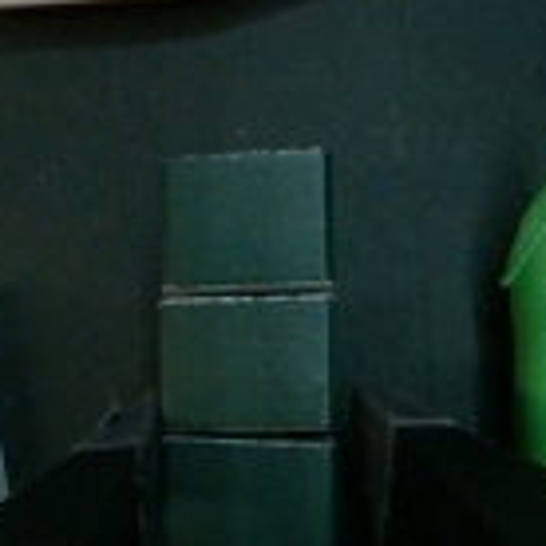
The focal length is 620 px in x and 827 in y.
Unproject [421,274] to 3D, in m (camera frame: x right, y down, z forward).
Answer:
(0.037, 0.001, 0.158)

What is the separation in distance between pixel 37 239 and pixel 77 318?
0.065 feet

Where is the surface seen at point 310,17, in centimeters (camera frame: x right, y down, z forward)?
(1.0, -5.0, 16.7)

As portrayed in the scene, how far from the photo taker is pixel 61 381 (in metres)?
0.158

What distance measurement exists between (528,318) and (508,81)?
5.0cm

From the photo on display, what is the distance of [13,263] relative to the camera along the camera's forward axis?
163 mm

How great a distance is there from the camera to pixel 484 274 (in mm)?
157

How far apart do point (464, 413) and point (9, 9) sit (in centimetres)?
14.5

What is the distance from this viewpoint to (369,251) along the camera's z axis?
0.521 feet

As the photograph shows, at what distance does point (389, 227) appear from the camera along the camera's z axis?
0.523 feet

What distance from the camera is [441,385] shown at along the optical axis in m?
0.154

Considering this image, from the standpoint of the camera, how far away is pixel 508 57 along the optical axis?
0.164 metres

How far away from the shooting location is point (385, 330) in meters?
0.156

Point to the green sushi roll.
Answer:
(247, 425)

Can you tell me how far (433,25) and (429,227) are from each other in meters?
0.039
